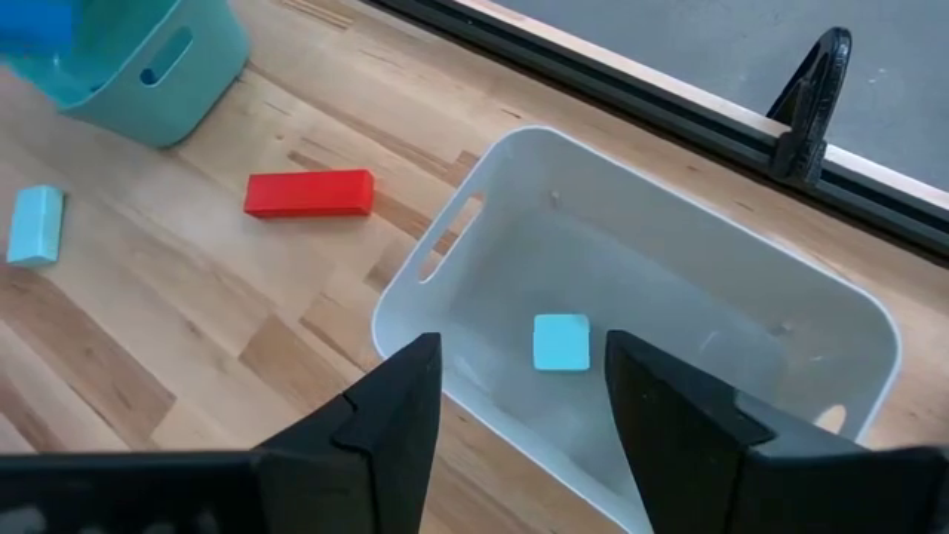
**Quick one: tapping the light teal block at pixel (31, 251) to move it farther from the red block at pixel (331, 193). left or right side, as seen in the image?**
Right.

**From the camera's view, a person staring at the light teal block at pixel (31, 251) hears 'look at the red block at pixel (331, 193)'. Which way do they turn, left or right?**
Right.

